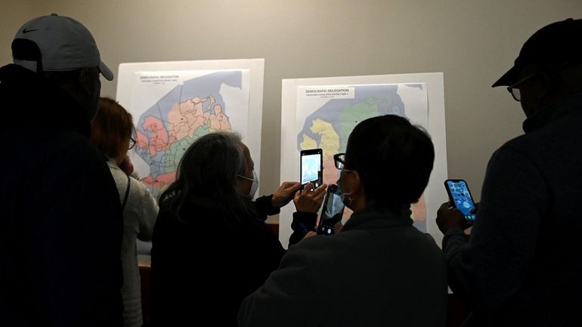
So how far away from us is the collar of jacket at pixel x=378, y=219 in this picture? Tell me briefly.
About 5ft from the camera.
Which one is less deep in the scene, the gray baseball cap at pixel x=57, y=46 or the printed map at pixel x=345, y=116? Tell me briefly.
The nearer one is the gray baseball cap.
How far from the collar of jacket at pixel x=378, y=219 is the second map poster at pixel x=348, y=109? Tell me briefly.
roughly 4ft
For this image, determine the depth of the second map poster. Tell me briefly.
The second map poster sits about 9ft away.
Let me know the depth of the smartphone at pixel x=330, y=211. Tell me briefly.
The camera is 7ft from the smartphone at pixel x=330, y=211.
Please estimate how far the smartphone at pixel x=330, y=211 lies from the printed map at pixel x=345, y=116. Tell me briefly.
Close to 3ft.
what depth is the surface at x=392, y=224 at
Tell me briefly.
About 5ft from the camera.
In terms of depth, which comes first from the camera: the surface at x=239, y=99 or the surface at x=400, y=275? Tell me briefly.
The nearer one is the surface at x=400, y=275.
